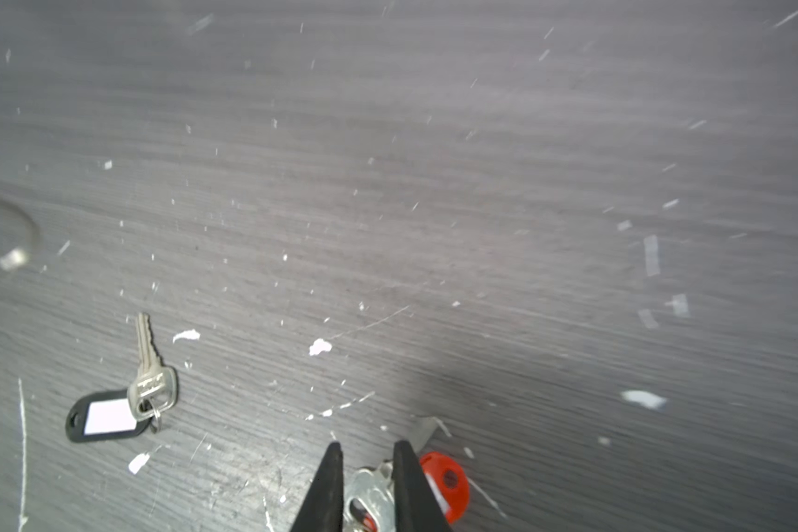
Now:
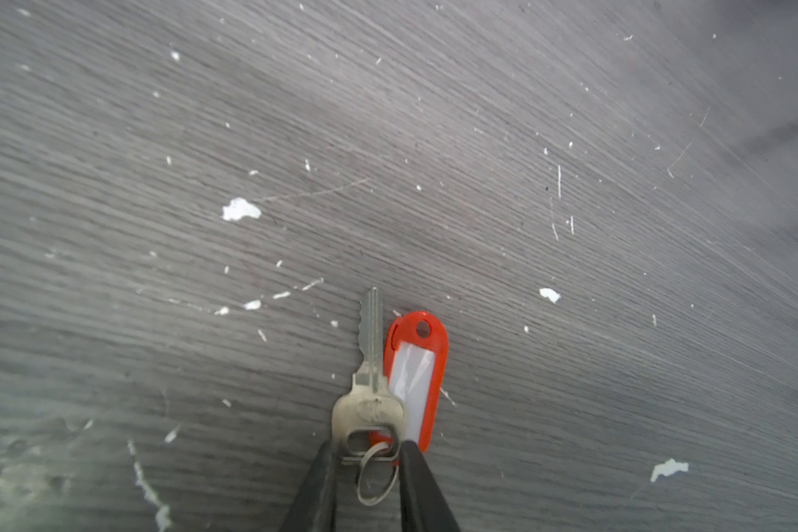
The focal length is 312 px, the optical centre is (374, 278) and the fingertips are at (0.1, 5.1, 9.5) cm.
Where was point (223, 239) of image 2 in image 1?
[310, 368]
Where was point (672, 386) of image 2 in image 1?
out of view
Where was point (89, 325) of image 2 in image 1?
[247, 425]
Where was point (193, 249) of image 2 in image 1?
[294, 377]
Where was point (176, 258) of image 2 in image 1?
[285, 383]
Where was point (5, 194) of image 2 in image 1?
[217, 355]
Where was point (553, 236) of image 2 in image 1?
[641, 324]
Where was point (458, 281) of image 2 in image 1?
[502, 388]
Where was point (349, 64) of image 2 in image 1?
[391, 219]
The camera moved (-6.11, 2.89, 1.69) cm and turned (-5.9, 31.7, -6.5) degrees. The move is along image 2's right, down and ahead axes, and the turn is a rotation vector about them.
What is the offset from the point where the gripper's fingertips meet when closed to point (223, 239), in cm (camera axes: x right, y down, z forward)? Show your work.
Match in image 1: (310, 368)
Lens distortion: small
Corrected for the turn = (310, 368) rotated by (5.9, -31.7, 6.5) degrees = (73, 336)
Shift in x = 73 - 223 = -150 px
Pixels from centre = 73 - 374 = -301 px
Depth = (focal length * move right - pixels from centre * move ahead) / shift = (312 * (-6.11) - (-301) * 1.69) / (-150) = (-1906.32 - (-508.69)) / (-150) = -1397.63 / (-150) = 9.3 cm
Right of the camera = (x - centre x) * depth / focal length = (223 - 374) * 9.3 / 312 = -4.5 cm
Down from the camera = (y - centre y) * depth / focal length = (239 - 278) * 9.3 / 312 = -1.2 cm
Offset = (right, down, depth) - fingertips = (-4.5, -1.2, 9.3) - (0.1, 5.1, 9.5) = (-4.6, -6.3, -0.2) cm
Between the fingers? no
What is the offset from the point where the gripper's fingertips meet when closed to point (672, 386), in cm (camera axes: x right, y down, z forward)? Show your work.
Match in image 1: out of view, so can't triangulate
Depth by eye ~ 16.6 cm
Right of the camera ~ 15.9 cm
Down from the camera ~ 5.4 cm
Offset = (right, down, depth) - fingertips = (15.9, 5.4, 16.6) - (0.1, 5.1, 9.5) = (15.8, 0.3, 7.1) cm
Between the fingers? no
